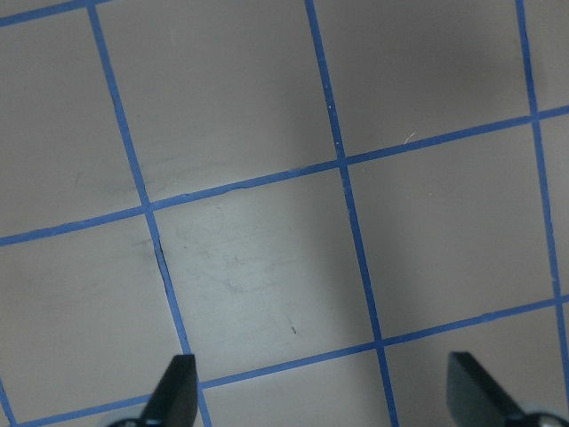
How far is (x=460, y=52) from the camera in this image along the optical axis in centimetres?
48.5

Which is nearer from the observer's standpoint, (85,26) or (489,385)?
(489,385)

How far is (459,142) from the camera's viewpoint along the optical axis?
0.500 metres

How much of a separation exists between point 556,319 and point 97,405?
60.6cm

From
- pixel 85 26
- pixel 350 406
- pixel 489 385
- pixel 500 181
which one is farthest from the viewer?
pixel 350 406

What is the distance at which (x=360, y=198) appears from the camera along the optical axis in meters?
0.504

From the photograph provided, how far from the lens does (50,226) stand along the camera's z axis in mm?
492

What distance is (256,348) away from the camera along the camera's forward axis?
0.525m

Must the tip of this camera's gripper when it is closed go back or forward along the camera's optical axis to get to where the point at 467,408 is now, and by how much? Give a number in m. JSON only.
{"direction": "back", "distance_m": 0.031}

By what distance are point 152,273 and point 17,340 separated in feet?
0.623

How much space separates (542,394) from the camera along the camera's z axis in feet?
1.811

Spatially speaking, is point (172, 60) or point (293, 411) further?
point (293, 411)

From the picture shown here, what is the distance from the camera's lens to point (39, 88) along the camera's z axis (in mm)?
469

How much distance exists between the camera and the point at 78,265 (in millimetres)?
500

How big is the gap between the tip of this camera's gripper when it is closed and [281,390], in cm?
41.3

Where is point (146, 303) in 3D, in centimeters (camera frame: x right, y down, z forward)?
(-17.6, 11.3, 51.0)

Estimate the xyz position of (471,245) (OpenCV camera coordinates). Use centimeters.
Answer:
(23.1, 4.1, 51.9)

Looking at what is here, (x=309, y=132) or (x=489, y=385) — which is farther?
(x=309, y=132)

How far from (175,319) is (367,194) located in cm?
28.5

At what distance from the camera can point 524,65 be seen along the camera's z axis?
49.0 centimetres

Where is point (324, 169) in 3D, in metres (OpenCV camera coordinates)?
(0.044, -0.052, 0.498)

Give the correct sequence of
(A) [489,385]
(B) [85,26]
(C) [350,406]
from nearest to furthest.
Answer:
(A) [489,385]
(B) [85,26]
(C) [350,406]

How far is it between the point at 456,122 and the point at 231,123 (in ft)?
0.886

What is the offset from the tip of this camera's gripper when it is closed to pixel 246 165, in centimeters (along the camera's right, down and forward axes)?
(-6.2, -11.5, 33.2)

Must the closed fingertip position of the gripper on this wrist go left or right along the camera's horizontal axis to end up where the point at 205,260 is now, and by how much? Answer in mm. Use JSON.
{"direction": "left", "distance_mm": 113}

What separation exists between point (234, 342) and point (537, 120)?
465mm

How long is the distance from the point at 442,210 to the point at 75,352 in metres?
0.492
